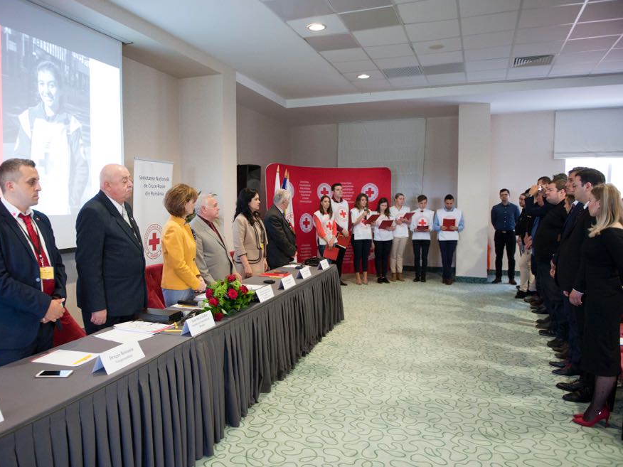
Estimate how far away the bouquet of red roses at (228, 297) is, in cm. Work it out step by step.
Opposite edges: (203, 309), (247, 286)
True span ≈ 28.2 cm
Span in pixels = √((247 - 203)² + (309 - 286)²) = 50 px
Focal length ≈ 460 px
Distance = focal length · true span / span in pixels = 460 · 28.2 / 50 = 259.4 cm
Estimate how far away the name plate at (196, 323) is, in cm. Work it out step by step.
Opposite edges: (181, 331), (213, 317)
True span ≈ 17.7 cm
Span in pixels = √((213 - 181)² + (331 - 317)²) = 35 px
Distance = focal length · true span / span in pixels = 460 · 17.7 / 35 = 232.6 cm
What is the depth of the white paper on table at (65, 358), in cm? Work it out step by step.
Opposite edges: (32, 361), (98, 354)
True span ≈ 27.5 cm
Span in pixels = √((98 - 32)² + (361 - 354)²) = 66 px
Distance = focal length · true span / span in pixels = 460 · 27.5 / 66 = 191.7 cm
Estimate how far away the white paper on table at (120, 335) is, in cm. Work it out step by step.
Opposite edges: (96, 333), (146, 339)
True span ≈ 24.5 cm
Span in pixels = √((146 - 96)² + (339 - 333)²) = 50 px
Distance = focal length · true span / span in pixels = 460 · 24.5 / 50 = 225.4 cm
